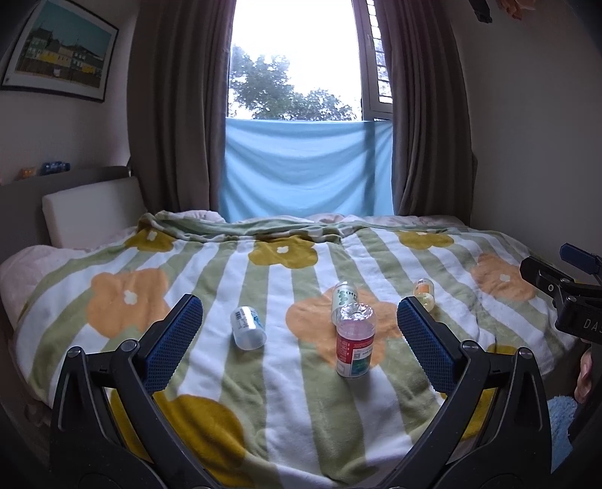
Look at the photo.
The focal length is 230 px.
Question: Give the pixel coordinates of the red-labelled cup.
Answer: 354,340

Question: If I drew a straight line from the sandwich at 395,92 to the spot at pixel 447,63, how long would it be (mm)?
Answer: I can't spot any sandwich.

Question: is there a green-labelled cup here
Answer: Yes.

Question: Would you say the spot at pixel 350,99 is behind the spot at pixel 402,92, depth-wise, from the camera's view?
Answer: Yes.

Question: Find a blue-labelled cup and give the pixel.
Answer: 247,327

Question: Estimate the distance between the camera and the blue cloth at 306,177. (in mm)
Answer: 1357 millimetres.

